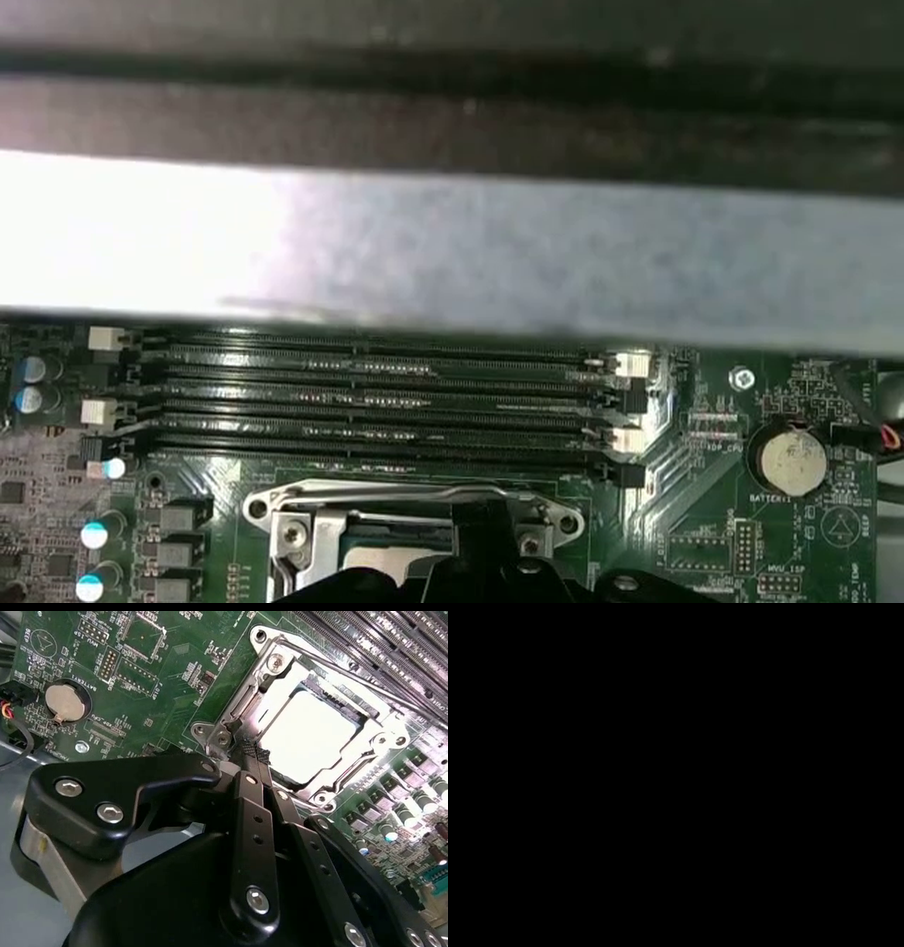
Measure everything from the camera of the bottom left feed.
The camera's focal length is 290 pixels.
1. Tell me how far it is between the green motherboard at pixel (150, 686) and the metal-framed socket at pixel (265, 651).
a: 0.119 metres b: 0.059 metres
b
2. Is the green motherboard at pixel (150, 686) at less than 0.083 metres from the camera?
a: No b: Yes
a
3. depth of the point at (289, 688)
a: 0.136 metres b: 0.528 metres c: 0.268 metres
a
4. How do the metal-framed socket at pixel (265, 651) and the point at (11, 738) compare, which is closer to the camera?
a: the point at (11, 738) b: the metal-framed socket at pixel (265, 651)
b
